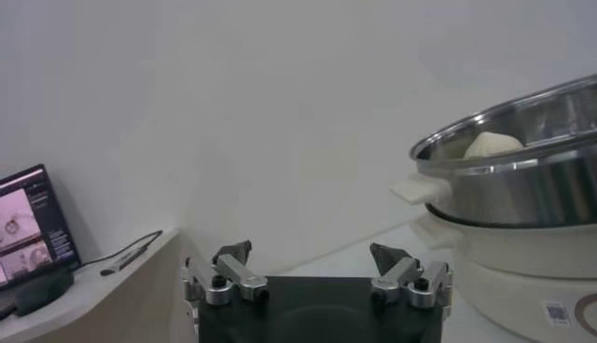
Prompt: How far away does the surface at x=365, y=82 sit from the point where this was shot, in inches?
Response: about 26.9 in

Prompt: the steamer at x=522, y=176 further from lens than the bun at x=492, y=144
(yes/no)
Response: no

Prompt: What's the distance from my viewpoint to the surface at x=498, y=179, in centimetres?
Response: about 27.1 cm

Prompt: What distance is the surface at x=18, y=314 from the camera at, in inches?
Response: about 19.1 in

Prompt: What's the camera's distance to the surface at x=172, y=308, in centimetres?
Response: about 78.4 cm

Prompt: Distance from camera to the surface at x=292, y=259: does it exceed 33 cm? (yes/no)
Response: yes

